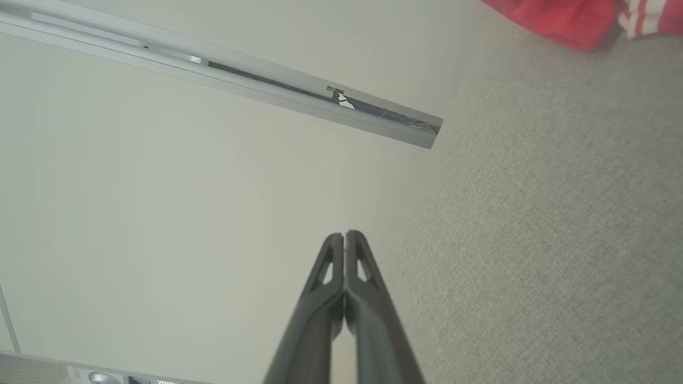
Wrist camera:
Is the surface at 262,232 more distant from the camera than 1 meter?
no
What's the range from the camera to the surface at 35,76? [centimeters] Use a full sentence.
From where the picture was taken, the surface at 35,76 is about 66.0 centimeters away.
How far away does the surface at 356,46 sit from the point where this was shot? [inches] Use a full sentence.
Relative to the camera, the surface at 356,46 sits at a depth of 25.1 inches.
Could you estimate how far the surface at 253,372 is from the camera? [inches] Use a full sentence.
The surface at 253,372 lies at roughly 42.7 inches from the camera.
